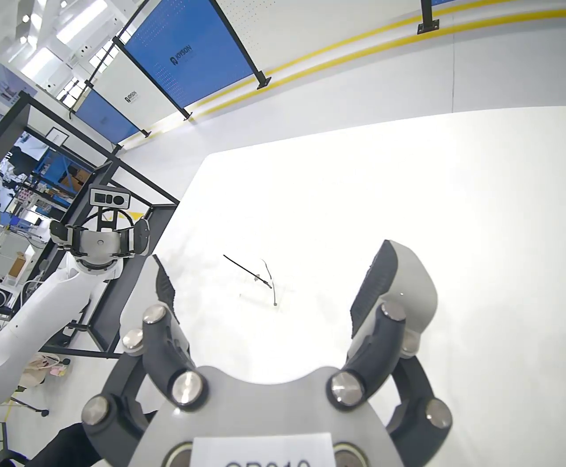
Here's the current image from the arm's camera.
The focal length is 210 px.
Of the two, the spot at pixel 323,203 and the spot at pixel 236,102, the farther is the spot at pixel 236,102.
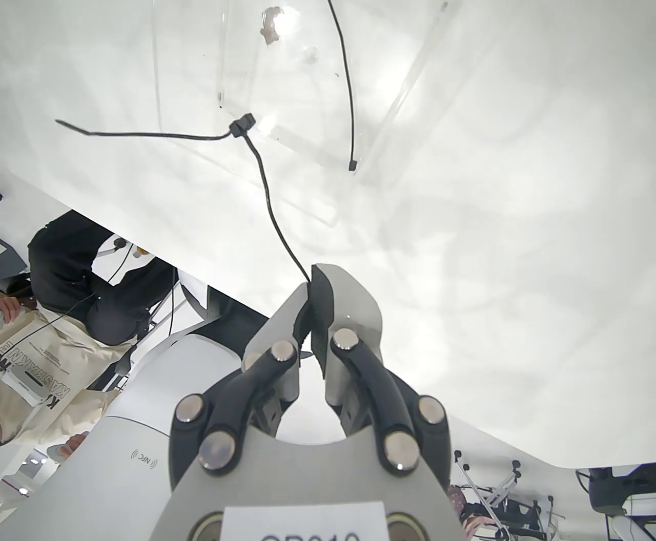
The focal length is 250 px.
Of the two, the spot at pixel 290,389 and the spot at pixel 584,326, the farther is the spot at pixel 584,326.
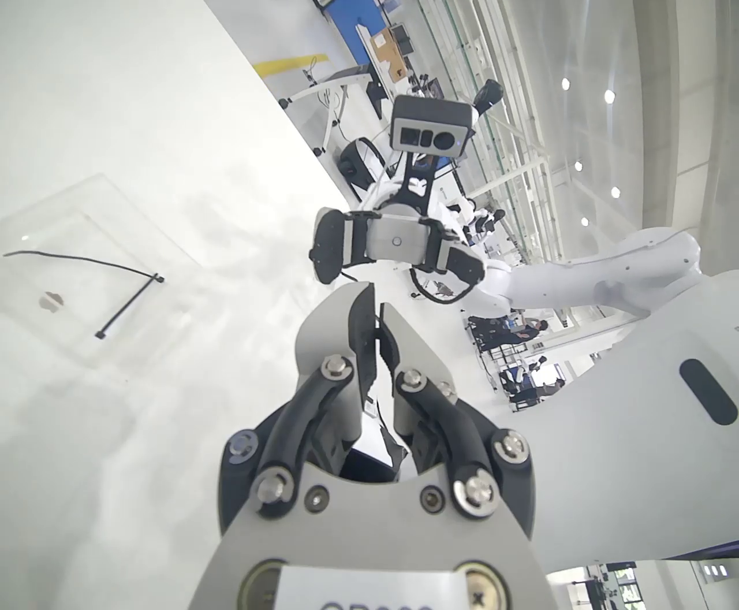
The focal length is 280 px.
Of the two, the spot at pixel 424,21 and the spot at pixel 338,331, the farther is the spot at pixel 424,21.
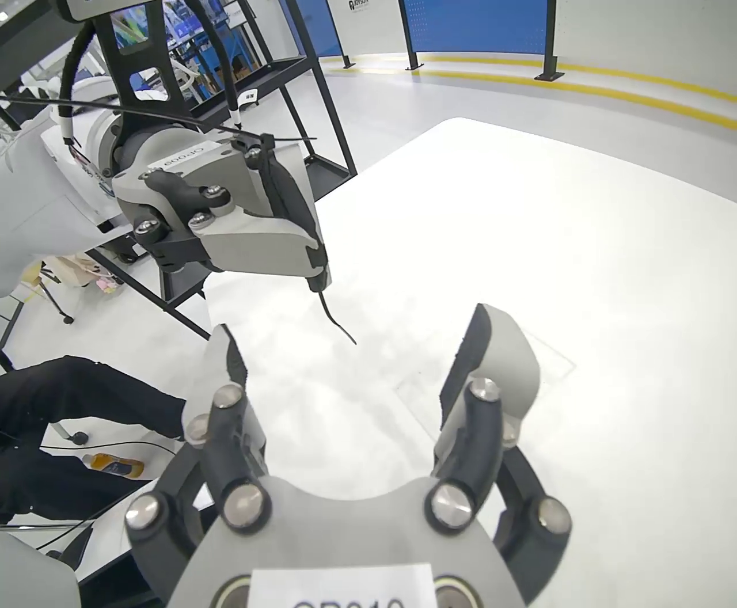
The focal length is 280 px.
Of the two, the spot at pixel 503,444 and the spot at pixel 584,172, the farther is the spot at pixel 584,172.
